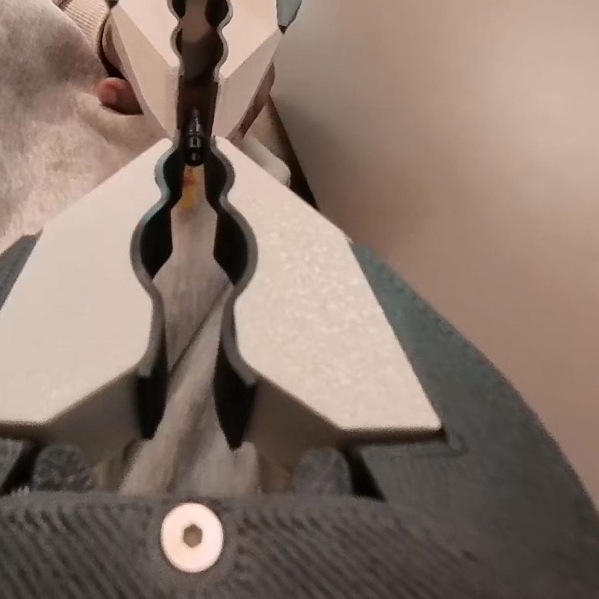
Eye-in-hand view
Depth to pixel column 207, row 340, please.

Measured from the camera, pixel column 207, row 340 is 192 millimeters away.

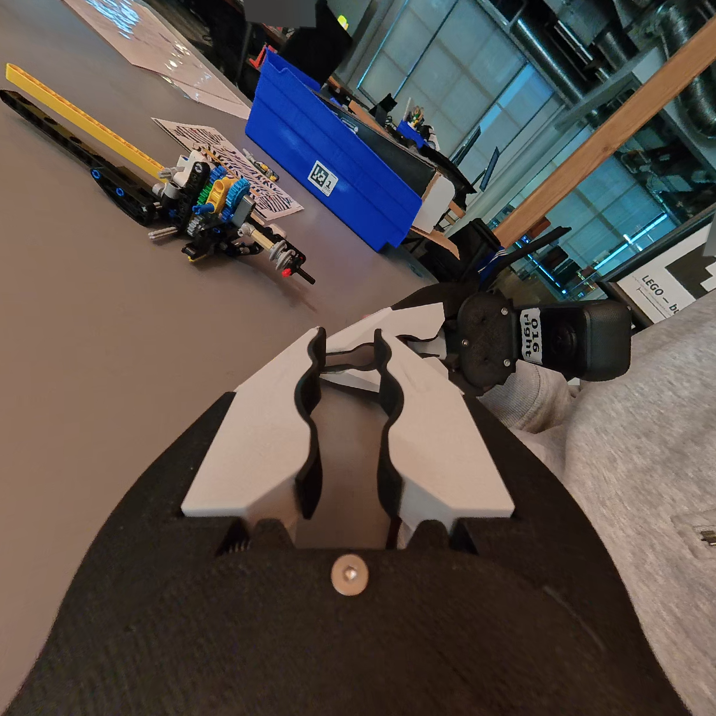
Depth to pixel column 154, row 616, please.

Measured from the camera, pixel column 154, row 616 is 45 millimeters away.

